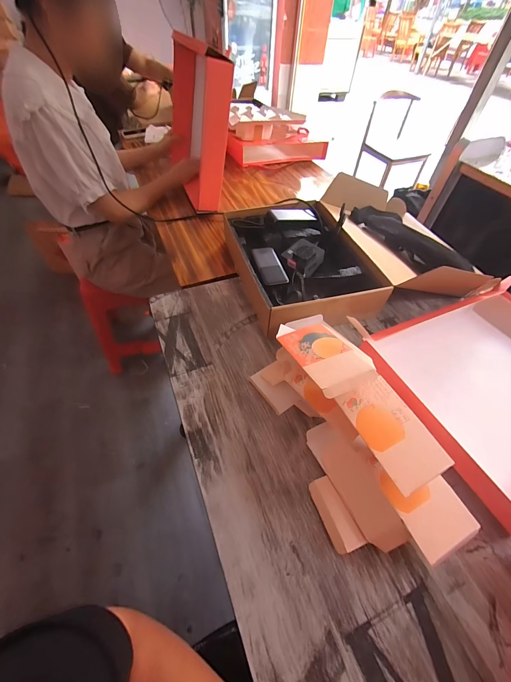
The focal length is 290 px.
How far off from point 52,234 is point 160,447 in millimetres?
1379

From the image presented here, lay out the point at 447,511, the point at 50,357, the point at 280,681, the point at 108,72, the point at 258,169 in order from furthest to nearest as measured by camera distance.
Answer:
1. the point at 50,357
2. the point at 258,169
3. the point at 108,72
4. the point at 447,511
5. the point at 280,681

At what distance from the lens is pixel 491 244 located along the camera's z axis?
1.564 m

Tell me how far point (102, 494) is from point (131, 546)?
20.6 cm

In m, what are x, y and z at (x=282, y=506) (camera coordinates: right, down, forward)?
(0.037, 0.222, 0.385)

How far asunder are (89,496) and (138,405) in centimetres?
36.0

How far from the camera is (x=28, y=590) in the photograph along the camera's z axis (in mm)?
848

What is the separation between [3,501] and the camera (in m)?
1.145

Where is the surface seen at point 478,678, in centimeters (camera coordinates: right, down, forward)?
(23.1, 34.8, 29.6)

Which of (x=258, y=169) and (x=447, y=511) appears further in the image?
(x=258, y=169)

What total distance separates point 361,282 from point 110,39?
83.7 centimetres

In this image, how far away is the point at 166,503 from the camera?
1041 millimetres

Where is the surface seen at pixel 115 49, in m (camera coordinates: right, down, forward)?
(-0.351, -0.732, 0.721)

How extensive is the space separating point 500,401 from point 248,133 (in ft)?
3.721

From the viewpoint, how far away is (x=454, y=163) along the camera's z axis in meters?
1.026

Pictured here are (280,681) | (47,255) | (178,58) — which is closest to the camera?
(280,681)

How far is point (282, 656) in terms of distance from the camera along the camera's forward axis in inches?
11.79

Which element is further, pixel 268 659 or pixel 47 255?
pixel 47 255

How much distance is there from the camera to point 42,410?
4.106 feet

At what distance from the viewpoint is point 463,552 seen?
1.192 feet

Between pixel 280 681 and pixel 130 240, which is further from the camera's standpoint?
pixel 130 240

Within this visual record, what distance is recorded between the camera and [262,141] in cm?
110.8

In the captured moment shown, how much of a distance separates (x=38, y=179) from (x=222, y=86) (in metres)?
0.534
